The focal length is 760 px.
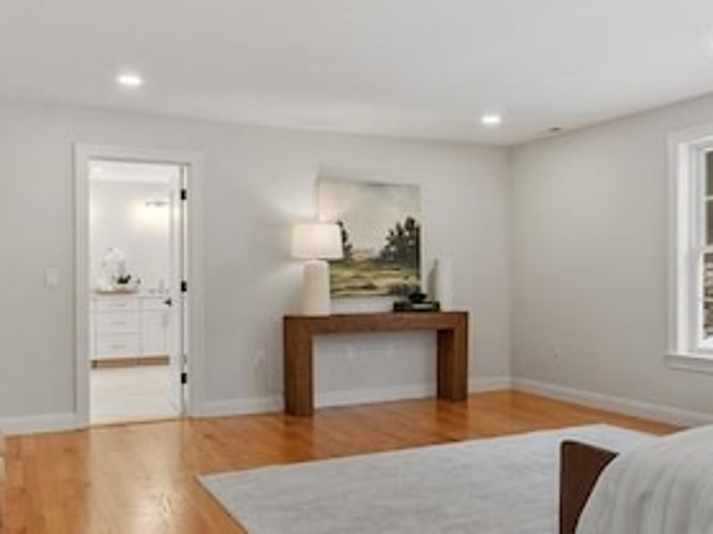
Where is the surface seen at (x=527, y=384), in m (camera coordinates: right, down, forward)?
(1.64, 1.13, 7.10)

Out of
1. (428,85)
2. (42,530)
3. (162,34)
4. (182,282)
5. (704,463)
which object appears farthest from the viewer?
(182,282)

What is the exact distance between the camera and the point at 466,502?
3610 mm

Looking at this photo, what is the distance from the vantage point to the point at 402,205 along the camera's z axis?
271 inches

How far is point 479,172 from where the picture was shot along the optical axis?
23.9 ft

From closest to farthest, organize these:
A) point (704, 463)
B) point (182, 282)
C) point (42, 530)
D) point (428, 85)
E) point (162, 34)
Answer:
point (704, 463) → point (42, 530) → point (162, 34) → point (428, 85) → point (182, 282)

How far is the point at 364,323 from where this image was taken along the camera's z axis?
20.6ft

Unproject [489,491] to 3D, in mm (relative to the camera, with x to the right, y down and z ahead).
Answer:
(679, 1149, 3766)

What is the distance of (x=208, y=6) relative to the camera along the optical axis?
145 inches

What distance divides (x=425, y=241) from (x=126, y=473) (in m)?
3.60

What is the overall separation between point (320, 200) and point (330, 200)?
94mm

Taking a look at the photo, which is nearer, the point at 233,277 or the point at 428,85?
the point at 428,85

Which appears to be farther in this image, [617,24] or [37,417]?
[37,417]

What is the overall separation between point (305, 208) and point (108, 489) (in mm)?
3107

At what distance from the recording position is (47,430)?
5.51 meters

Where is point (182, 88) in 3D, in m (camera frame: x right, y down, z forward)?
(-1.15, -1.18, 5.17)

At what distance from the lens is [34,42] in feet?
13.8

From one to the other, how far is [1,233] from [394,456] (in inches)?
126

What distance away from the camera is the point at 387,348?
6.82m

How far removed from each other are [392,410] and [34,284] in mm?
2914

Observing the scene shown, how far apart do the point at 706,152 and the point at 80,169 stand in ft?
15.1

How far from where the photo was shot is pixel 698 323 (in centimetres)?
549
